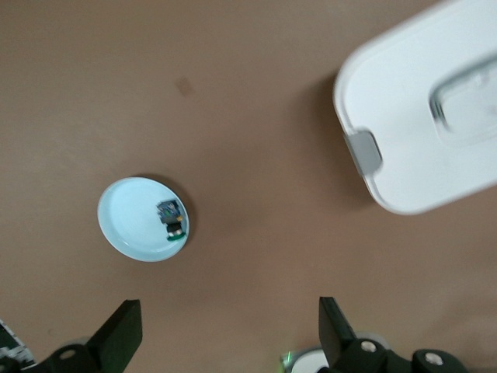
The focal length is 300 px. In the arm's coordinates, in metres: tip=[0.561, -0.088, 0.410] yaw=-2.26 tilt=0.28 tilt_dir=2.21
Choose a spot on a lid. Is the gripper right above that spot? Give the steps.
Lid: pixel (416, 89)
Where the gripper would land: (259, 143)
Error right in the picture ≈ 0.201 m
Error up in the picture ≈ 0.097 m
Picture right, in the arm's axes = (cos(yaw), sin(yaw)) = (cos(-2.26), sin(-2.26)) = (-0.636, -0.772)
Picture up, in the arm's axes = (-sin(yaw), cos(yaw)) = (0.772, -0.636)
Move = error right · picture right + error up · picture up = 0.201 · (-0.636, -0.772) + 0.097 · (0.772, -0.636) = (-0.053, -0.217) m
Goal = tip + move = (0.561, -0.088) + (-0.053, -0.217) = (0.508, -0.305) m
Distance to move = √((-0.053)² + (-0.217)²) = 0.223 m
Lined up (within 0.02 m)? 0.223 ≥ 0.02, so no
